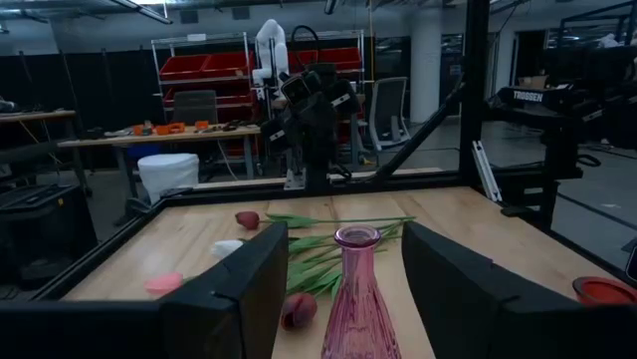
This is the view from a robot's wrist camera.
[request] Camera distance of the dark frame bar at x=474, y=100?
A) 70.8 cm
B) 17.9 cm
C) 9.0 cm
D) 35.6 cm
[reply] A) 70.8 cm
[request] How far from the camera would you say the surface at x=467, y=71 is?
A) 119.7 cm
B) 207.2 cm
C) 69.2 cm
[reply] C) 69.2 cm
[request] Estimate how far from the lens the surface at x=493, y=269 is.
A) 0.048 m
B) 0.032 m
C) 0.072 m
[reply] C) 0.072 m
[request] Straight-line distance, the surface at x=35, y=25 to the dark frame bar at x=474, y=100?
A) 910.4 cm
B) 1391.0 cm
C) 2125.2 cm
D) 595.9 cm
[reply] D) 595.9 cm
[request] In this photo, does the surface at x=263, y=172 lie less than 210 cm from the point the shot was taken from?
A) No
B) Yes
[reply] A) No
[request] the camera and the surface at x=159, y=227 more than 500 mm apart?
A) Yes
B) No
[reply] A) Yes
